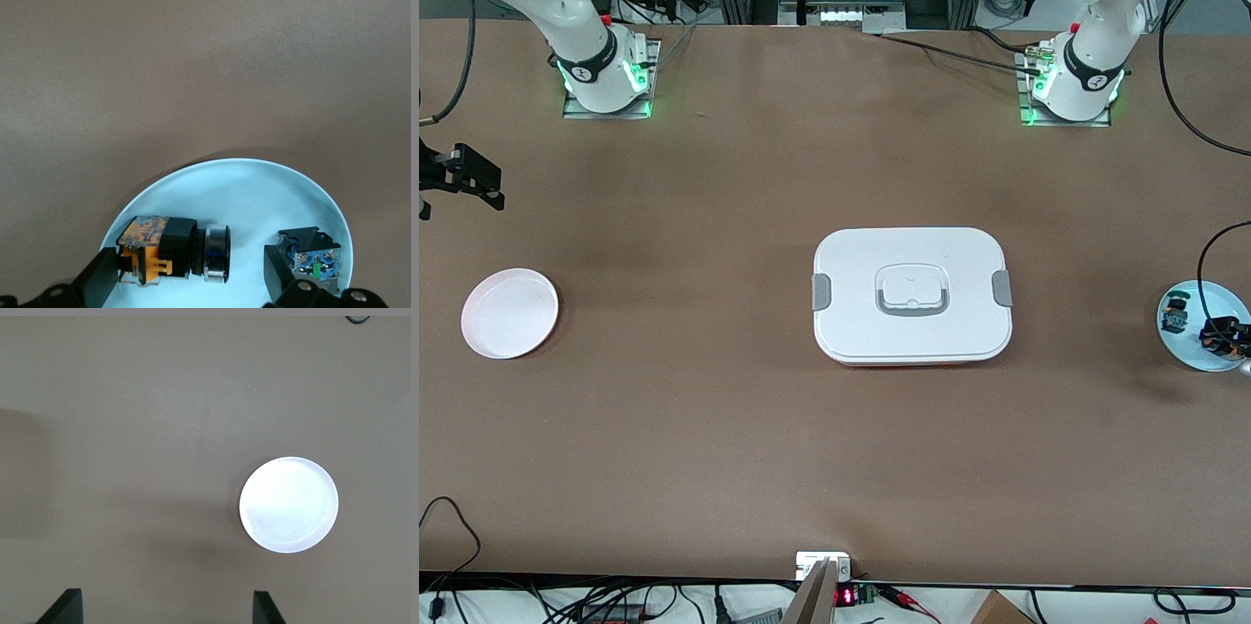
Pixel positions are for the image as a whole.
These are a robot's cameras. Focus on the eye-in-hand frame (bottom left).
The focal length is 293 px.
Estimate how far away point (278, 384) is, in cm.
53.5
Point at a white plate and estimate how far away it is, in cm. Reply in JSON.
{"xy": [289, 505], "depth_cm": 56.4}
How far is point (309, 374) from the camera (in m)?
0.530
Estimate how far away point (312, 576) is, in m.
0.586
